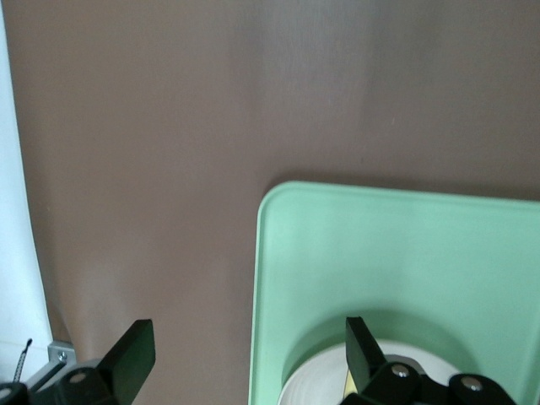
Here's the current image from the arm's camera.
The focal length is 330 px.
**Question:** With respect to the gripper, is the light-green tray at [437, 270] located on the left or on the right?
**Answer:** right

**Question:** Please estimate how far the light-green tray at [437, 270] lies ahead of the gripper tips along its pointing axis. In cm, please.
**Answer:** 12.5

